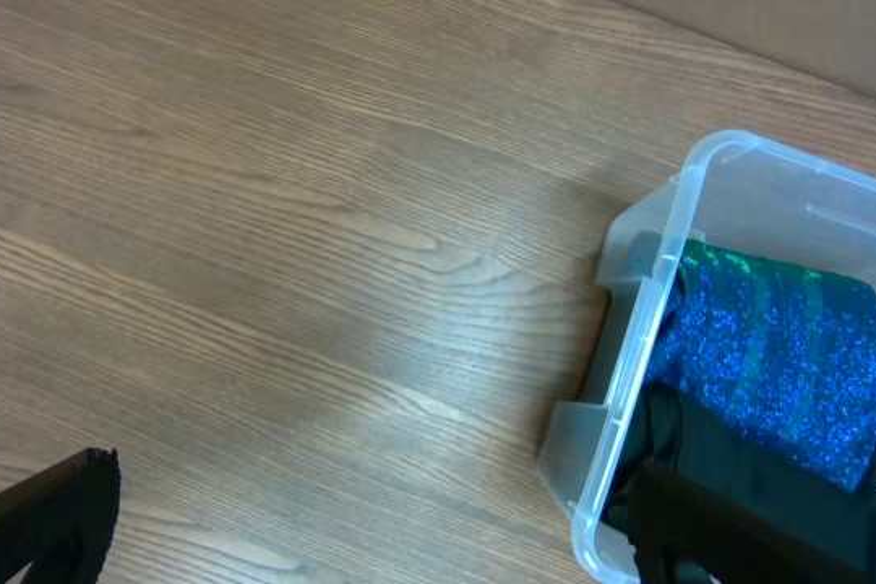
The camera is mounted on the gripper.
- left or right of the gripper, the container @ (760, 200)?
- right
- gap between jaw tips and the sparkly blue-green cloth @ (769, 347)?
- 403 millimeters
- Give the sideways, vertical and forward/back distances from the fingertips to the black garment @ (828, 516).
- right: 309 millimeters, then down: 218 millimeters, then forward: 181 millimeters
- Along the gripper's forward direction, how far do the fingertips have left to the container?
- 278 millimeters
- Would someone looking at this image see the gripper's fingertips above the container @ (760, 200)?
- no
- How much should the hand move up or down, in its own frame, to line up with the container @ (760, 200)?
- down: 27 millimeters
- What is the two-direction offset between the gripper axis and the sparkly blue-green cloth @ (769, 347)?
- right: 288 millimeters, then down: 129 millimeters
